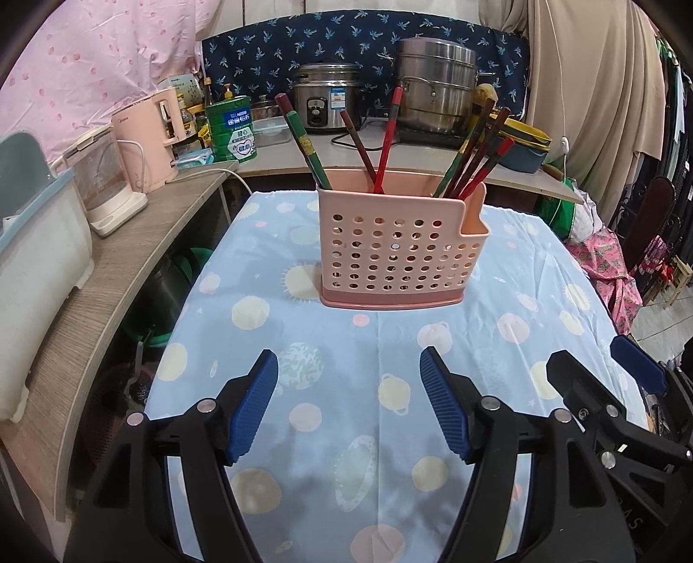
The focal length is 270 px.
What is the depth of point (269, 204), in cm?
48.2
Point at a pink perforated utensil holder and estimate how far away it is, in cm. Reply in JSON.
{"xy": [400, 249], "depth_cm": 25.7}
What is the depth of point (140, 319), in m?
0.478
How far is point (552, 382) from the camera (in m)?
0.094
